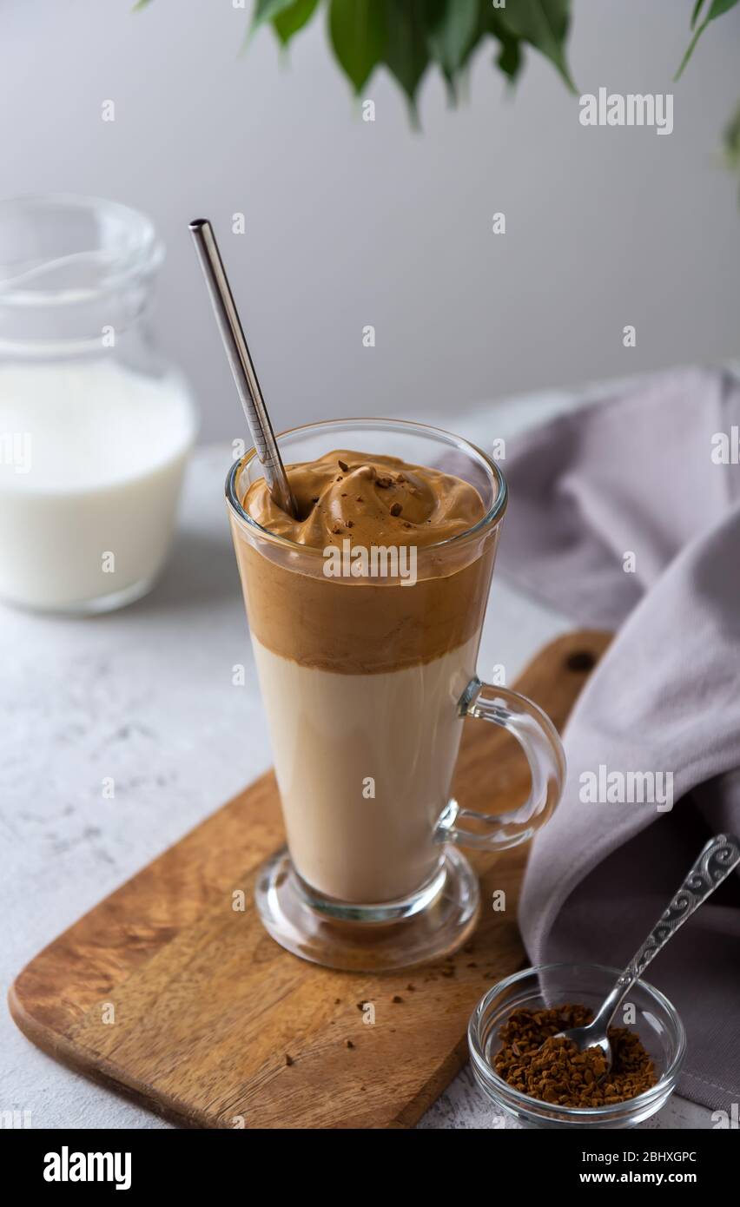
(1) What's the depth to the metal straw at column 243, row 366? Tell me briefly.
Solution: Maybe 20.8 in.
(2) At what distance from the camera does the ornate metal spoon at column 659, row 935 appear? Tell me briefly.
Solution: Roughly 21.9 in.
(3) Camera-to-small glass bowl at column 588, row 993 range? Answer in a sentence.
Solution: I'd say 22.1 in.
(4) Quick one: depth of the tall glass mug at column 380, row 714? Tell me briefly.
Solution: Approximately 22.0 in.
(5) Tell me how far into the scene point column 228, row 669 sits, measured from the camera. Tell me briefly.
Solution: 28.6 in or so.
